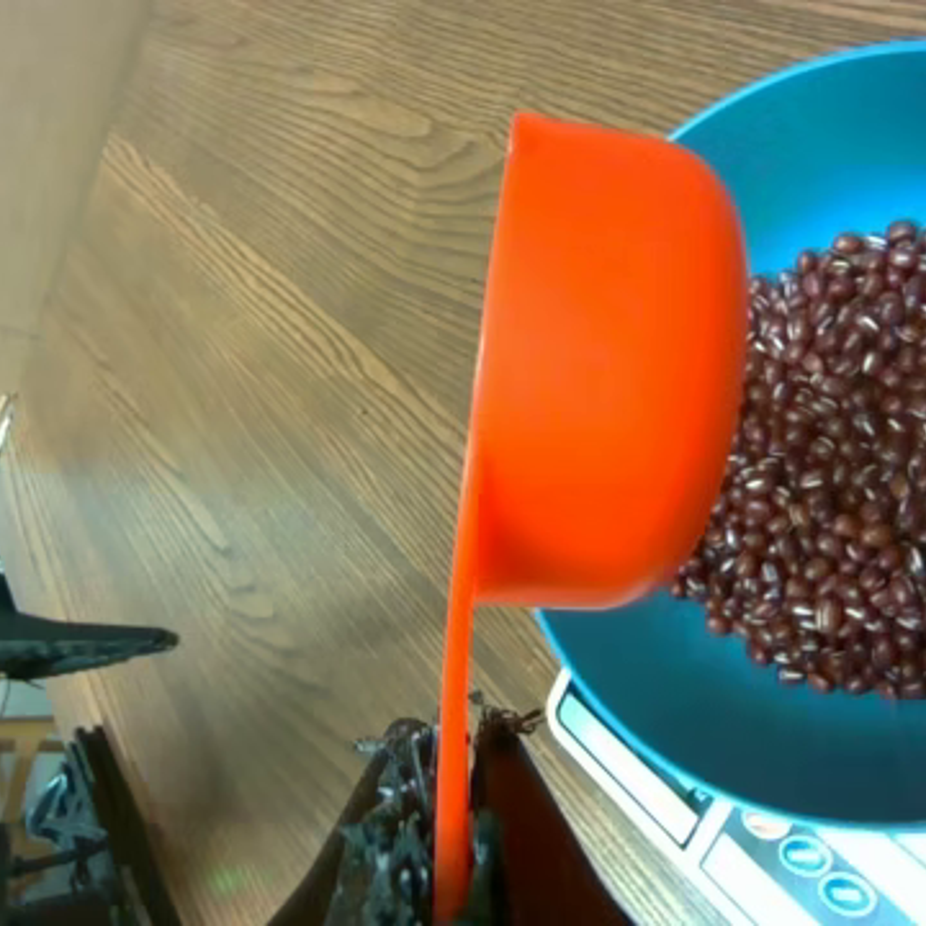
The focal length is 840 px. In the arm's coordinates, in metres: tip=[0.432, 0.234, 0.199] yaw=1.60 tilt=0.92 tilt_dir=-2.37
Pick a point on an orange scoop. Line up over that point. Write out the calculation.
Orange scoop: at (613, 345)
Where the gripper would land: (882, 692)
Gap right in the picture ~ 0.018 m, after correcting for the viewing angle (in raw pixels, the point is left of the landing spot)
Gap up in the picture ~ 0.047 m
Picture right, in the arm's axes = (cos(yaw), sin(yaw)) = (cos(1.60), sin(1.60)) = (-0.029, 1.000)
Picture up, in the arm's axes = (-sin(yaw), cos(yaw)) = (-1.000, -0.029)
Move = gap right * picture right + gap up * picture up = 0.018 * (-0.029, 1.000) + 0.047 * (-1.000, -0.029) = (-0.048, 0.017) m
Goal = tip + move = (0.432, 0.234) + (-0.048, 0.017) = (0.384, 0.251) m
Length of the move = sqrt((-0.048)**2 + 0.017**2) = 0.051 m
Lined up already (within 0.02 m)? 0.051 >= 0.02, so no
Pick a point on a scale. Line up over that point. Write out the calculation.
Scale: at (783, 873)
Where the gripper would land: (882, 692)
Gap right in the picture ~ -0.043 m
Gap up in the picture ~ -0.057 m
Picture right, in the arm's axes = (cos(yaw), sin(yaw)) = (cos(1.60), sin(1.60)) = (-0.029, 1.000)
Picture up, in the arm's axes = (-sin(yaw), cos(yaw)) = (-1.000, -0.029)
Move = gap right * picture right + gap up * picture up = -0.043 * (-0.029, 1.000) + (-0.057) * (-1.000, -0.029) = (0.058, -0.041) m
Goal = tip + move = (0.432, 0.234) + (0.058, -0.041) = (0.490, 0.193) m
Length of the move = sqrt(0.058**2 + (-0.041)**2) = 0.071 m
Lined up already (within 0.02 m)? 0.071 >= 0.02, so no
